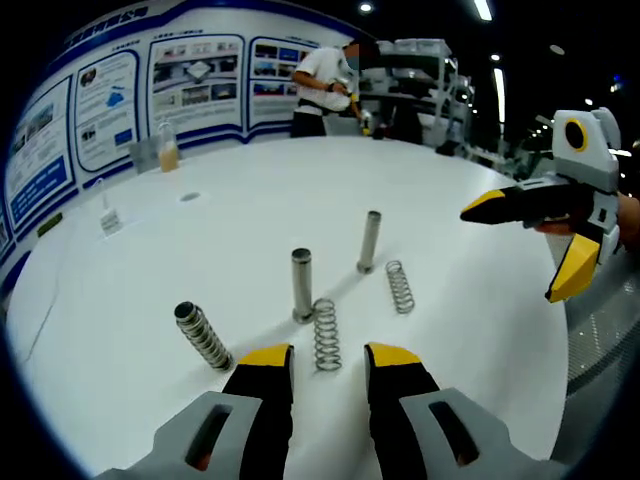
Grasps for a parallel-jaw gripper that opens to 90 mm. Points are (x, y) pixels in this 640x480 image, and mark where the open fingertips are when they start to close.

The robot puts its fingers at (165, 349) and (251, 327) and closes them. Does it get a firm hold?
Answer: Yes

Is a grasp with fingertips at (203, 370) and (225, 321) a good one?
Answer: Yes

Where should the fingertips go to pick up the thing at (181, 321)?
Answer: [[167, 355], [250, 328]]

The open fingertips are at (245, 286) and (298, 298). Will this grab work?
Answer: No

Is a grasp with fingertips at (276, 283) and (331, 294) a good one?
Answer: Yes

